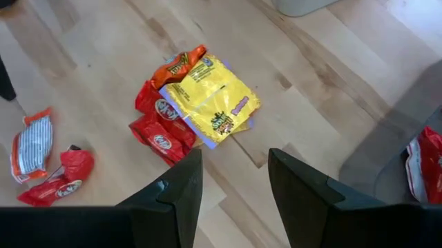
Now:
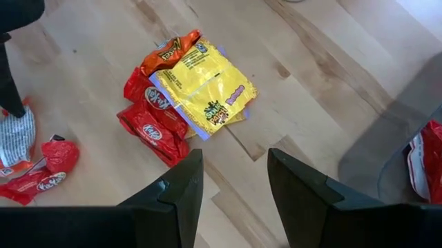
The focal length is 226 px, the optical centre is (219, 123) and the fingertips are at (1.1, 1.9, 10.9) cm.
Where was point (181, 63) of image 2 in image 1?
[188, 76]
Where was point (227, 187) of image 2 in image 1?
[233, 193]
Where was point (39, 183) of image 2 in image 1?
[58, 190]
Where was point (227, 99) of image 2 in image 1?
[232, 109]
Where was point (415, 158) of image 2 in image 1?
[413, 164]
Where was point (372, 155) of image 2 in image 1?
[371, 161]
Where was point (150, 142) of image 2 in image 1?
[161, 151]
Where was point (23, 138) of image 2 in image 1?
[41, 148]
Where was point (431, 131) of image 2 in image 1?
[426, 138]
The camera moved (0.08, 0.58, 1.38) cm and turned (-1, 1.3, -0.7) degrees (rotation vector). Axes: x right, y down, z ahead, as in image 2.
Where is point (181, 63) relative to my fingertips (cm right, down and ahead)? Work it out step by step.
Same point in image 1: (188, 76)
Lens distortion: small
Without the rotation = (188, 76) rotated by (1, -1.3, 0.7) degrees = (183, 71)
Disparity in y = 71 - 63 = 8 px, too small to triangulate
Estimated depth ≈ 21.4 cm
Right of the camera = (x - centre x) * depth / focal length = (181 - 219) * 21.4 / 226 = -3.6 cm
Down from the camera = (y - centre y) * depth / focal length = (63 - 123) * 21.4 / 226 = -5.7 cm
Offset = (right, down, depth) - fingertips = (-3.6, -5.7, 21.4) - (1.1, 1.9, 10.9) = (-4.7, -7.6, 10.5) cm
Is that point where the fingertips would close? no
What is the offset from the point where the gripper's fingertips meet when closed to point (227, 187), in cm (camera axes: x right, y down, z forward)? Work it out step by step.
Same point in image 1: (233, 193)
Lens distortion: small
Without the rotation = (233, 193) rotated by (1, -1.3, 0.7) degrees = (227, 189)
Disparity in y = 189 - 187 = 2 px, too small to triangulate
Estimated depth ≈ 22.6 cm
Right of the camera = (x - centre x) * depth / focal length = (227 - 219) * 22.6 / 226 = 0.8 cm
Down from the camera = (y - centre y) * depth / focal length = (187 - 123) * 22.6 / 226 = 6.4 cm
Offset = (right, down, depth) - fingertips = (0.8, 6.4, 22.6) - (1.1, 1.9, 10.9) = (-0.3, 4.5, 11.7) cm
Is that point where the fingertips would close? no
